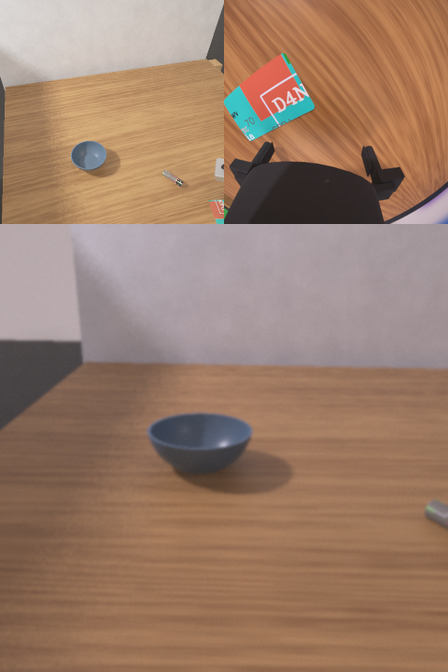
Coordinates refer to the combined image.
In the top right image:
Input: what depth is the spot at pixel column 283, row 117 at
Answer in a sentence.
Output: It's 10.6 centimetres away.
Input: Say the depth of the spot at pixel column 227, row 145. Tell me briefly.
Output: Around 11.4 centimetres.
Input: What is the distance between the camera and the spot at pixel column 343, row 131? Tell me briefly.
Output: Around 11.8 centimetres.
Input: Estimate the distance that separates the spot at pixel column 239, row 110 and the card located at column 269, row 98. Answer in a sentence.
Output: The distance is about 3.8 centimetres.
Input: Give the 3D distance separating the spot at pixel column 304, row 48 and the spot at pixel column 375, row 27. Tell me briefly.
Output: ~6.1 centimetres
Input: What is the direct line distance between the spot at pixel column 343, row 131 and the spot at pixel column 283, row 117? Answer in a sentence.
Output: It comes to 5.7 centimetres.
